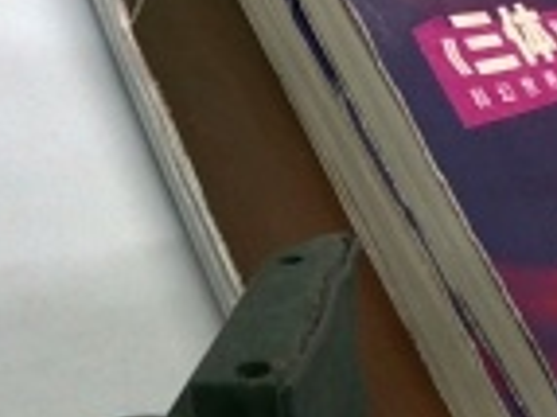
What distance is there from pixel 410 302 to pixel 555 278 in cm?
2.8

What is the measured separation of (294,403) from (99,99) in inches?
3.82

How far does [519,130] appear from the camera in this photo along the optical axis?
0.566 feet

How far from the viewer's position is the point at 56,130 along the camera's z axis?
150mm

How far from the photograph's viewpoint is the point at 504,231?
0.15 m

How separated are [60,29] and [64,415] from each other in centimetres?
7.2

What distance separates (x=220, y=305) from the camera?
14.1cm

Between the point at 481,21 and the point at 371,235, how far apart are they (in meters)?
0.06

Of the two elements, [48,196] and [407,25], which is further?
[407,25]

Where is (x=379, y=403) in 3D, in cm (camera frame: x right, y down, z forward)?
(1.7, 3.2, 13.9)

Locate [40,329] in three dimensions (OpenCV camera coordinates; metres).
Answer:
(-0.033, 0.017, 0.130)

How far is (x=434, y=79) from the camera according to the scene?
0.17m

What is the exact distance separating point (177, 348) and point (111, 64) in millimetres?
56

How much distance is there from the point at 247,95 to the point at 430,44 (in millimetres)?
39

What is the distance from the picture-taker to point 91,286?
0.448 feet

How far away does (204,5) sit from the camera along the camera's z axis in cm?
17.1

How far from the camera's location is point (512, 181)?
6.37 inches

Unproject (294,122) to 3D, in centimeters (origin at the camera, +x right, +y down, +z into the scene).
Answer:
(0.4, -1.6, 16.6)

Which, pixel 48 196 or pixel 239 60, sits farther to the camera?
pixel 239 60

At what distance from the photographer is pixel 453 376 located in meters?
0.14

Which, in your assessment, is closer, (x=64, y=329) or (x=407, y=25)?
(x=64, y=329)
